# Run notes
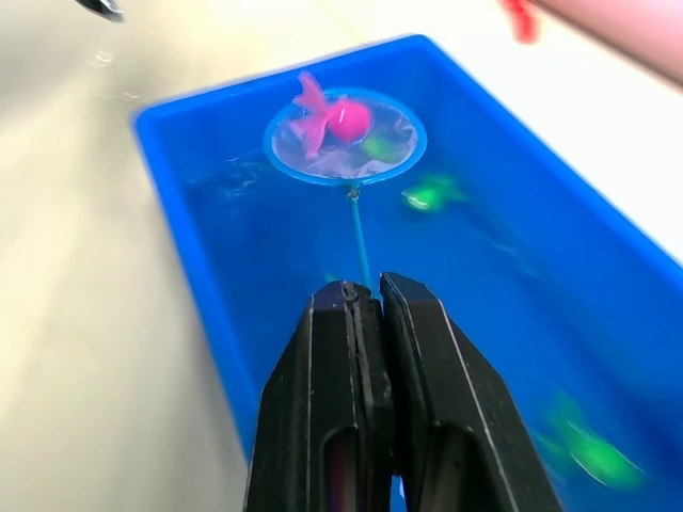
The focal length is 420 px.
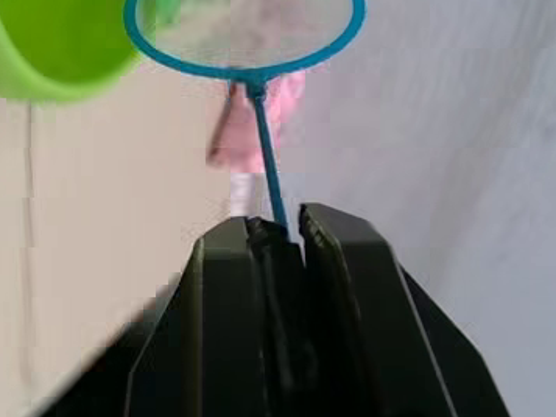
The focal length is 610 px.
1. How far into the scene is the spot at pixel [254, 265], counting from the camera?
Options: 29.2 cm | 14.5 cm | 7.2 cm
7.2 cm
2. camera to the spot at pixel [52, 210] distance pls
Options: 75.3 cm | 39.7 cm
39.7 cm
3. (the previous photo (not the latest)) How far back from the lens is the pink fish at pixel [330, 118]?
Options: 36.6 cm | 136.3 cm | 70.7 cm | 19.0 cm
19.0 cm
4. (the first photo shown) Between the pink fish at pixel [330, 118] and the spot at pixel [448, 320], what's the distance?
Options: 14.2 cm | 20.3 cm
14.2 cm
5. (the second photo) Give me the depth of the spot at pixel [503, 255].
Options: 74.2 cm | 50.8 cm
74.2 cm
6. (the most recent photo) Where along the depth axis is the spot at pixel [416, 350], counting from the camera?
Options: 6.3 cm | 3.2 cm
6.3 cm
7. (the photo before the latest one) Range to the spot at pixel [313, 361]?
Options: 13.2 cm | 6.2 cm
6.2 cm
